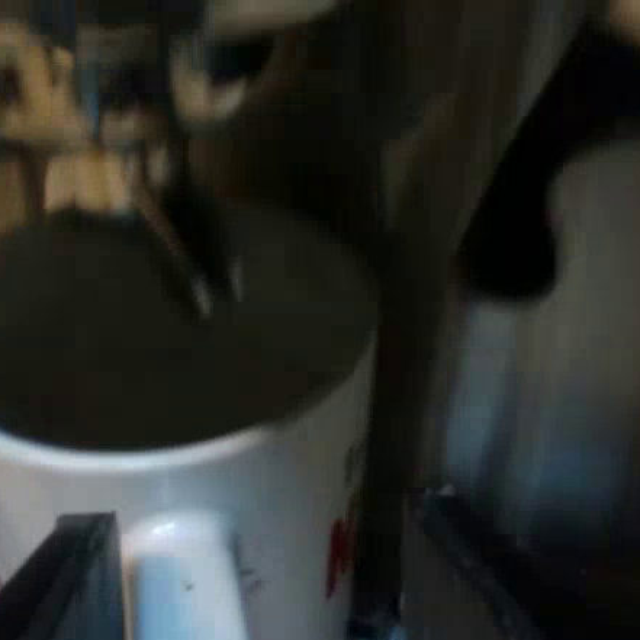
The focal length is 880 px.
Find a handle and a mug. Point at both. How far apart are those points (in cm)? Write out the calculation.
Handle: at (190, 632), depth ~ 12.6 cm
Mug: at (79, 391), depth ~ 14.5 cm
Gap across the image ~ 3.9 cm
Depth gap = 14.5 - 12.6 = 1.9 cm
Total distance = sqrt(gap across the image**2 + depth gap**2) = sqrt(3.9**2 + 1.9**2) = 4.3 cm
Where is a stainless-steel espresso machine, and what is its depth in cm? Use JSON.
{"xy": [494, 391], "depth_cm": 20.0}
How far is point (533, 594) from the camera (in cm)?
9.0
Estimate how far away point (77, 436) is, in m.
0.14
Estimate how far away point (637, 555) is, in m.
0.22
